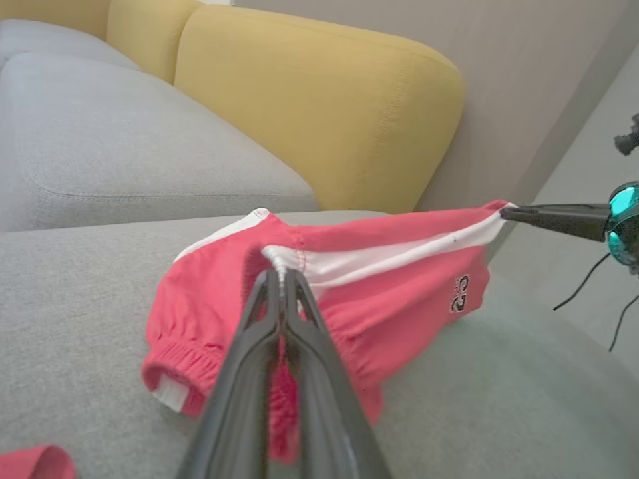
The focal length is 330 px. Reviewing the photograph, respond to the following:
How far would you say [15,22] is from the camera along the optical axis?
150.5 cm

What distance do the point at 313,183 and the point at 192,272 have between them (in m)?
0.624

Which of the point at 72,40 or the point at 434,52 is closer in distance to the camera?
the point at 434,52

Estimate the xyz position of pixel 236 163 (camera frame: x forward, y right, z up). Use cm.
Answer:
(64.4, -16.7, 15.3)

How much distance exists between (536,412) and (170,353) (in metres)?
0.307

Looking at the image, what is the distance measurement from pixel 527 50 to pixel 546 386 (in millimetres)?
770

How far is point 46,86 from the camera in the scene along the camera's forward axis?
0.686 metres

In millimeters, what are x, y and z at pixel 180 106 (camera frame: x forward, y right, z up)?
(887, -392, 376)

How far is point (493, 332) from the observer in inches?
14.79

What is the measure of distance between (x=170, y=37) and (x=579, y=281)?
171.4 cm

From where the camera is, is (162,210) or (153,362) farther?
(162,210)

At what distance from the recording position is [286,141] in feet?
2.872

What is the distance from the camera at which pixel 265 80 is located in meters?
0.932

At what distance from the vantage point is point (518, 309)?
459mm

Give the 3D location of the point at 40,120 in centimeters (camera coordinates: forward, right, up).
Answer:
(53.0, -50.5, 21.9)

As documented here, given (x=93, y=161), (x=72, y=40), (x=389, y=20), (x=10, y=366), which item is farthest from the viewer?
(x=72, y=40)

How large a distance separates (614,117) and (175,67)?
59.29 inches

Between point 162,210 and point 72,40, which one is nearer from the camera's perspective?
point 162,210

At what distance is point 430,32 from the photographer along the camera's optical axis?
93.5cm

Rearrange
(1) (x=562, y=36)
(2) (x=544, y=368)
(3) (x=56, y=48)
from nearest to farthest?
(2) (x=544, y=368)
(1) (x=562, y=36)
(3) (x=56, y=48)

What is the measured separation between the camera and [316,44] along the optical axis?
817 millimetres

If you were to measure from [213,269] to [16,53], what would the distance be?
1.491m

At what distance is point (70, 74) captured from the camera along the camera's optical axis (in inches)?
31.75
